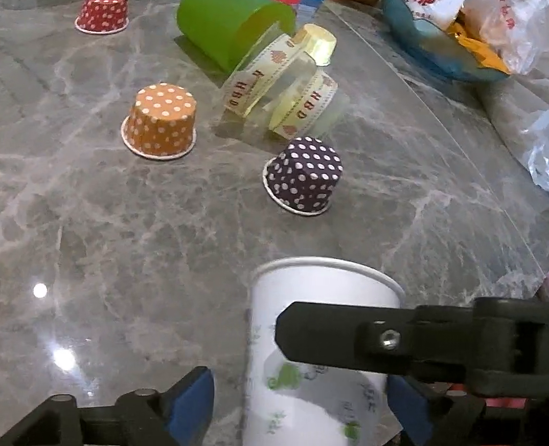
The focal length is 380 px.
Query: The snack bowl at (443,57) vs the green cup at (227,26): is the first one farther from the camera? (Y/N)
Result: Y
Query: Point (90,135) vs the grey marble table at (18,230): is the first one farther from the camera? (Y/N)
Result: Y
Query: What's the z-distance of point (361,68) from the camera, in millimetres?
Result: Roughly 427 millimetres from the viewpoint.
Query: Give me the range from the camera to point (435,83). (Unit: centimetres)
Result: Roughly 52.0 centimetres from the viewpoint.
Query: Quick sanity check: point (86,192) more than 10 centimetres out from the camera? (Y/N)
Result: Y
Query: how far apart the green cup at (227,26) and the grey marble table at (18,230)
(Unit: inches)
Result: 7.9 inches or so.
